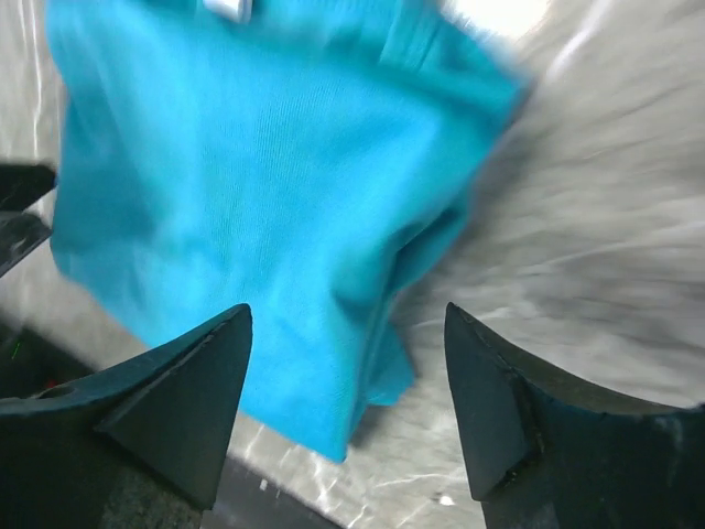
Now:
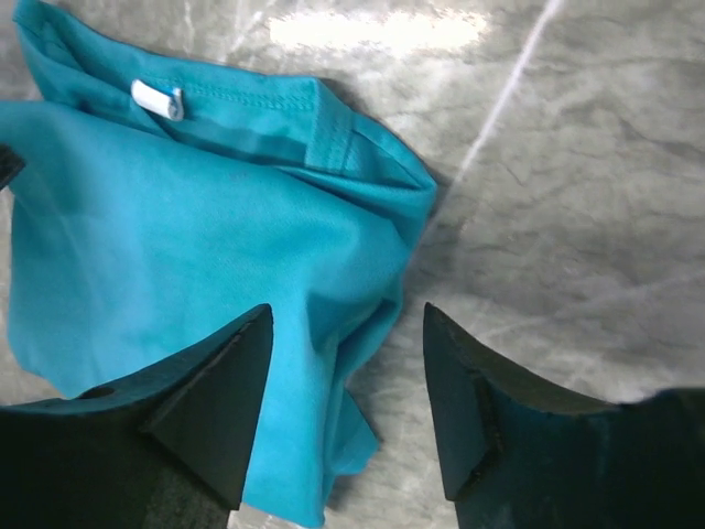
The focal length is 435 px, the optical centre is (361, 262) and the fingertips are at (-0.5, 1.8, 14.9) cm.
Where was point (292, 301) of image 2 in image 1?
[350, 203]
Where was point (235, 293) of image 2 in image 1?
[290, 196]
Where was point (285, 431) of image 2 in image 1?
[324, 348]
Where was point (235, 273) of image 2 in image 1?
[293, 173]
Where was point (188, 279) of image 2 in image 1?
[243, 178]
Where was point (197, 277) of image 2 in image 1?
[252, 176]
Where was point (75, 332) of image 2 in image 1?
[117, 239]
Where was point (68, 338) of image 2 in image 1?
[110, 247]
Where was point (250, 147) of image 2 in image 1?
[326, 34]
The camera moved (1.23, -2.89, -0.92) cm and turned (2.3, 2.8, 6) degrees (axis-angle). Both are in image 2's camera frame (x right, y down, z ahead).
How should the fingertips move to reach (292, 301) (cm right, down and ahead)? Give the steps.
In image 1: (350, 203)
Lens distortion: small
Corrected for the turn = (350, 203) rotated by (-2.3, -2.8, -6) degrees = (324, 223)
Shift in y = 223 - 301 = -78 px
Pixels from centre = 223 - 262 = -39 px
Depth = (focal length * move down - pixels from centre * move ahead) / shift = (435 * (-2.89) - (-39) * (-0.92)) / (-78) = (-1257.15 - 35.88) / (-78) = -1293.03 / (-78) = 16.6 cm
Right of the camera = (x - centre x) * depth / focal length = (292 - 361) * 16.6 / 435 = -2.6 cm
Down from the camera = (y - centre y) * depth / focal length = (301 - 262) * 16.6 / 435 = 1.5 cm
Offset = (right, down, depth) - fingertips = (-2.6, 1.5, 16.6) - (-0.5, 1.8, 14.9) = (-2.1, -0.3, 1.7) cm
Between the fingers? maybe
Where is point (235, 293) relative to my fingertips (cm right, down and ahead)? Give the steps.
In image 1: (290, 196)
Lens distortion: small
Corrected for the turn = (290, 196) rotated by (-2.3, -2.8, -6) degrees = (263, 222)
Shift in y = 222 - 293 = -71 px
Pixels from centre = 222 - 262 = -40 px
Depth = (focal length * move down - pixels from centre * move ahead) / shift = (435 * (-2.89) - (-40) * (-0.92)) / (-71) = (-1257.15 - 36.8) / (-71) = -1293.95 / (-71) = 18.2 cm
Right of the camera = (x - centre x) * depth / focal length = (235 - 361) * 18.2 / 435 = -5.3 cm
Down from the camera = (y - centre y) * depth / focal length = (293 - 262) * 18.2 / 435 = 1.3 cm
Offset = (right, down, depth) - fingertips = (-5.3, 1.3, 18.2) - (-0.5, 1.8, 14.9) = (-4.8, -0.5, 3.3) cm
Between the fingers? no
